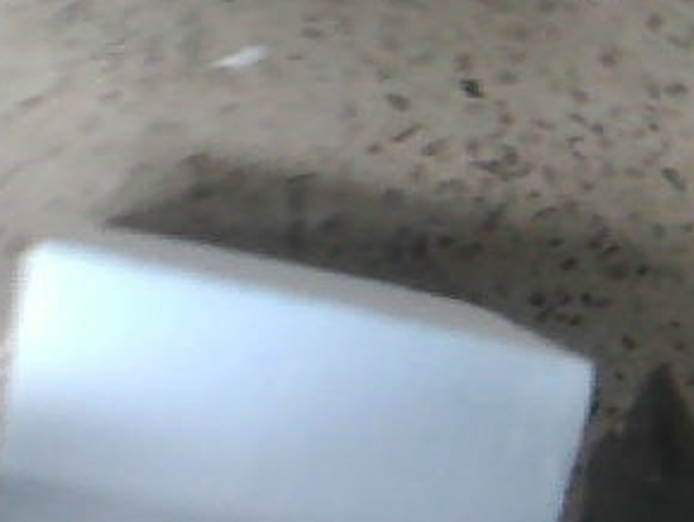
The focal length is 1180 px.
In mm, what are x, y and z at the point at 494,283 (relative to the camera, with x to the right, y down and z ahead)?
(22, 3, 181)

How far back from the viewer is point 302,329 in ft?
0.389

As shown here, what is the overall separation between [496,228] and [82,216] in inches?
2.45

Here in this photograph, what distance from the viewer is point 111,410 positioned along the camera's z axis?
117mm

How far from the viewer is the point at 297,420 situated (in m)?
0.119

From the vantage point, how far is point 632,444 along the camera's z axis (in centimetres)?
18.1

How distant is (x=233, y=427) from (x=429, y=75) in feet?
0.255

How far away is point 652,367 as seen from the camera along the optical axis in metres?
0.185

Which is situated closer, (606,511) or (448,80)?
(606,511)

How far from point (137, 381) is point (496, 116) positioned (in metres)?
0.083

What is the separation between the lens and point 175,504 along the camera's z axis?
0.389ft

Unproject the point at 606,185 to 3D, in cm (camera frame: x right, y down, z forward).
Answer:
(3.8, -1.1, 18.2)

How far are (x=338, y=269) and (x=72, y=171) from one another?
4.3 cm

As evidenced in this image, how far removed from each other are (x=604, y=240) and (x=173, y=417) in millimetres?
87

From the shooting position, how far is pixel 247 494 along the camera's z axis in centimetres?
11.9

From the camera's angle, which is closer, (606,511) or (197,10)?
(606,511)

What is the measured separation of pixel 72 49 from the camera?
17.2cm

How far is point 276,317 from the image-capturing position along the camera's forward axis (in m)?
0.118

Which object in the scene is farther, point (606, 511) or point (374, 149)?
point (374, 149)

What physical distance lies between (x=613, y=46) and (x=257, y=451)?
93 mm

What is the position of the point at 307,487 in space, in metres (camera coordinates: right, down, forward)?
(-0.004, 0.023, 0.120)
